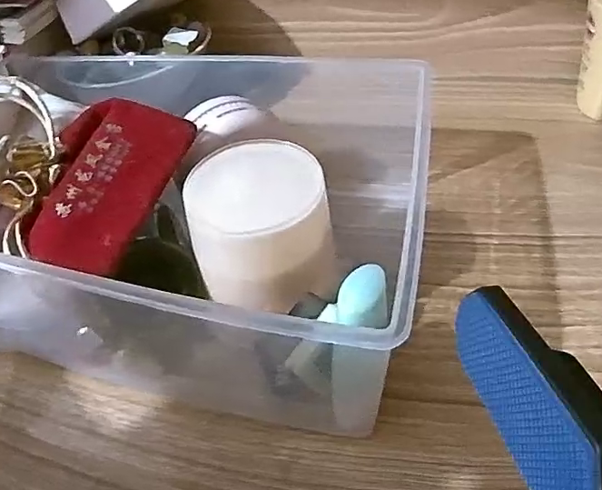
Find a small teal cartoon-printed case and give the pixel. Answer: small teal cartoon-printed case not visible
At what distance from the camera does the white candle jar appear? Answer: 19.5 centimeters
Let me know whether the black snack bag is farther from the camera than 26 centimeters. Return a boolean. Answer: no black snack bag visible
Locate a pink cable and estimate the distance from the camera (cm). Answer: pink cable not found
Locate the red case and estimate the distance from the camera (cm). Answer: <112, 183>, 20.6 centimeters
